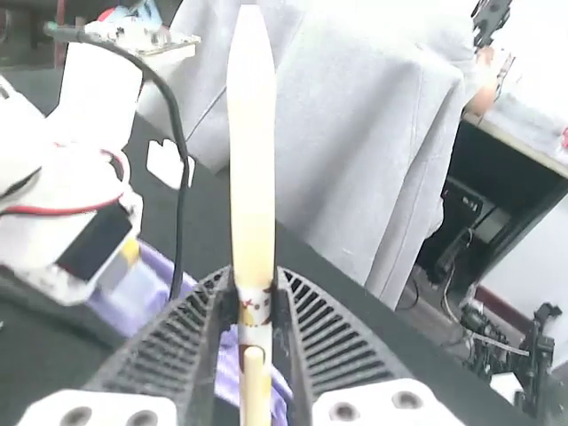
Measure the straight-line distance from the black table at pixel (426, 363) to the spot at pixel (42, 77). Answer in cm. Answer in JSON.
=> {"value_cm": 63.4}
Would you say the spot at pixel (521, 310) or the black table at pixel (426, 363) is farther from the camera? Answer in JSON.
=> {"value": "spot at pixel (521, 310)"}
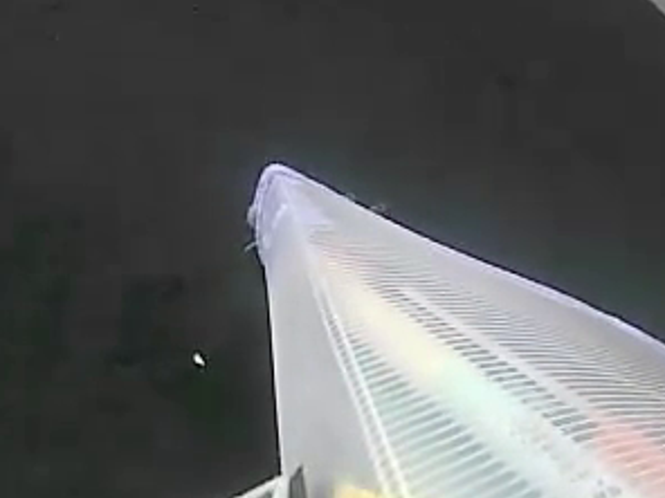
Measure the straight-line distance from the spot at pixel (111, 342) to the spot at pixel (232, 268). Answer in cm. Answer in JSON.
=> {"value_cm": 4.3}
